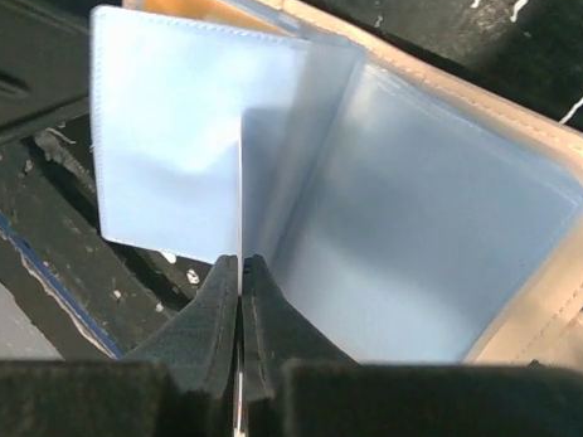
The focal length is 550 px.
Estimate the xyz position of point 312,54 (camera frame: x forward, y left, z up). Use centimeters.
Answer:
(13.1, -0.5, 4.0)

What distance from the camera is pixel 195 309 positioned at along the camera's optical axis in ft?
0.33

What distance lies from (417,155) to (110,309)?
20.1 centimetres

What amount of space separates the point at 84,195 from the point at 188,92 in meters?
0.13

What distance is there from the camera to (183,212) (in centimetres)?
16.4

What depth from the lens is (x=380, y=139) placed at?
0.465 feet

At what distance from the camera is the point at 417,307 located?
0.509 feet

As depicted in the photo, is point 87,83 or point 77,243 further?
point 77,243

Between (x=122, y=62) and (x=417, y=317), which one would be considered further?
(x=417, y=317)

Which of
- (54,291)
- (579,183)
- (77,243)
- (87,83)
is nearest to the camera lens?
(579,183)

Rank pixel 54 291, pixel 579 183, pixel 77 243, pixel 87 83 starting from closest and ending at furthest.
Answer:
pixel 579 183 → pixel 87 83 → pixel 77 243 → pixel 54 291

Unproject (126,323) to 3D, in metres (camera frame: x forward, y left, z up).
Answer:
(0.278, 0.085, -0.054)

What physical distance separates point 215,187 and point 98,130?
0.04 metres

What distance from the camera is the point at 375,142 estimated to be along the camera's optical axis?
143 mm

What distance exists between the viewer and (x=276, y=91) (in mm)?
136

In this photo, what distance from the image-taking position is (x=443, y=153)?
13.5cm

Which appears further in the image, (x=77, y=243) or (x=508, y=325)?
(x=77, y=243)

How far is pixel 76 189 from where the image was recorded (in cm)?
25.0

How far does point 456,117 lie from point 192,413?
0.10 metres

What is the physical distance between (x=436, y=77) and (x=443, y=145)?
16 mm

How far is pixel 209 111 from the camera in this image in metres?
0.14

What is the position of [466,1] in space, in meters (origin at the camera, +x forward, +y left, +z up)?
(0.124, -0.039, 0.049)

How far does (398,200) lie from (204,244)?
62 mm
